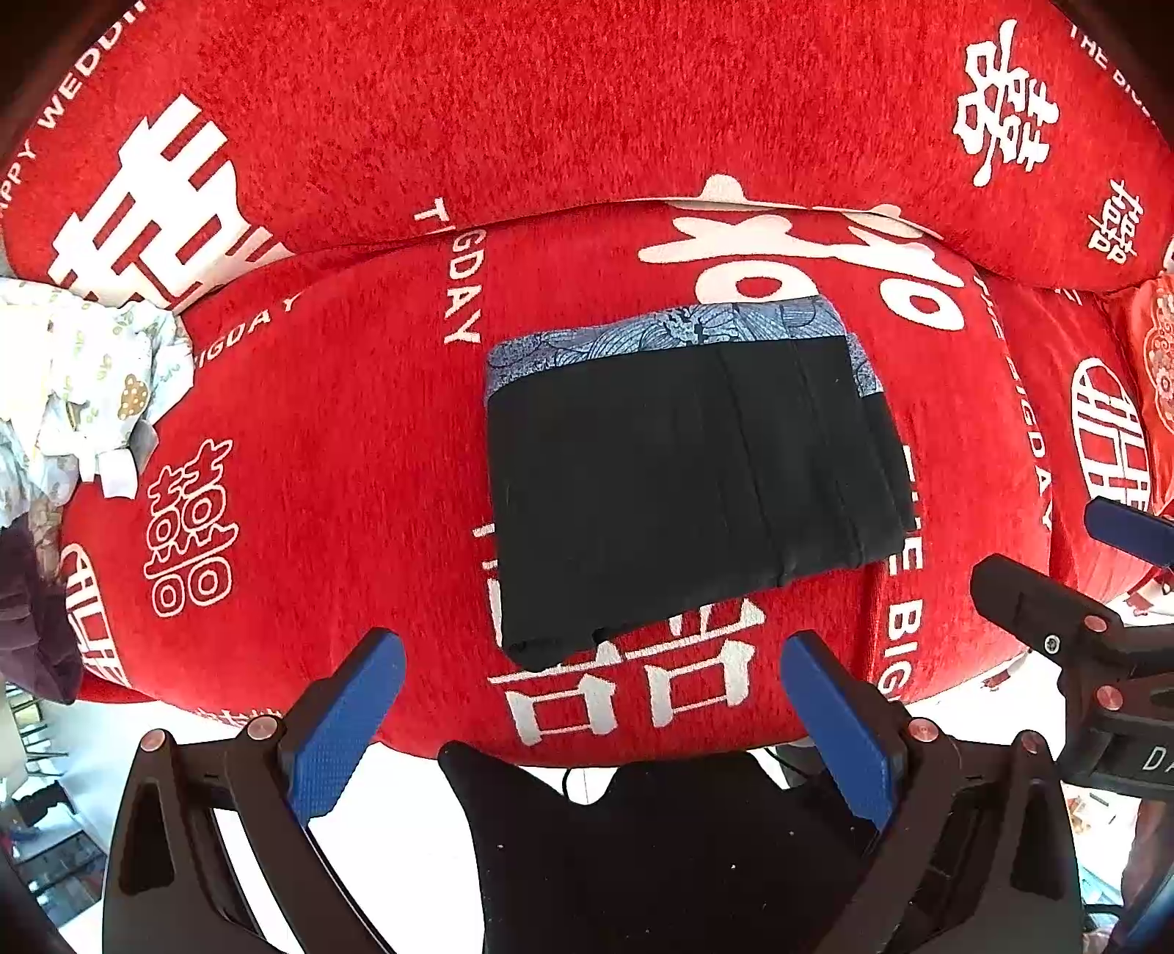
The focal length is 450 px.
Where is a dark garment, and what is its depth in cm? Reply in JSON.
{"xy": [666, 481], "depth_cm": 26.7}
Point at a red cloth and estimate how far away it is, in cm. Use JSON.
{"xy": [613, 111], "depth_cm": 24.5}
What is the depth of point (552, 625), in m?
0.259
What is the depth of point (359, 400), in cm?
36.6
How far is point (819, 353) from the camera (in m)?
0.271
